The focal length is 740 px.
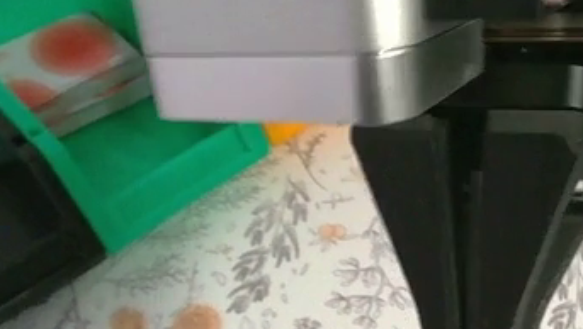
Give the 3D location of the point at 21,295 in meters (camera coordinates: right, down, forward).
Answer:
(-0.142, 0.072, 0.428)

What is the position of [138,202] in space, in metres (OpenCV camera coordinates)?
(-0.086, 0.024, 0.456)

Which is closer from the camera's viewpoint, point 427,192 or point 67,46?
point 427,192

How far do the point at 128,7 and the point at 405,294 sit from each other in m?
0.263

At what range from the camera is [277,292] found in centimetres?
46.2

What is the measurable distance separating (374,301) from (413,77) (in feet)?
1.229

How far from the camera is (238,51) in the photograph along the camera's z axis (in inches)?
4.05

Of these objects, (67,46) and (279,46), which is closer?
(279,46)

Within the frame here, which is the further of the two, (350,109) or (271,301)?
(271,301)

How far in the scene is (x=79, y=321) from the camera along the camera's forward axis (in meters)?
0.452

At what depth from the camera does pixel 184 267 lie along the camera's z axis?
474 mm

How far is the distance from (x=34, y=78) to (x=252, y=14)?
1.468 ft

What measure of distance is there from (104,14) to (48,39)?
1.63 inches

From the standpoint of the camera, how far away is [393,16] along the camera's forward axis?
3.67 inches

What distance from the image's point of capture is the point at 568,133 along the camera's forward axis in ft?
0.448

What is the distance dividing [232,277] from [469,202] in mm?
326

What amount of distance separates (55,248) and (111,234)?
1.18 inches

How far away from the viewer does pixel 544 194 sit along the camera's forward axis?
142mm

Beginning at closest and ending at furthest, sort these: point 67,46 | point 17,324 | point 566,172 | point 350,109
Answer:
point 350,109
point 566,172
point 17,324
point 67,46

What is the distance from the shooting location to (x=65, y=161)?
1.423 feet

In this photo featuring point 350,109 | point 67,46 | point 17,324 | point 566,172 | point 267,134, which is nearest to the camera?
point 350,109

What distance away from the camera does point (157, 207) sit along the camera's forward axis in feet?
1.521

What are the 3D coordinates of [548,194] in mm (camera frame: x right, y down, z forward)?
(51, 6, 141)
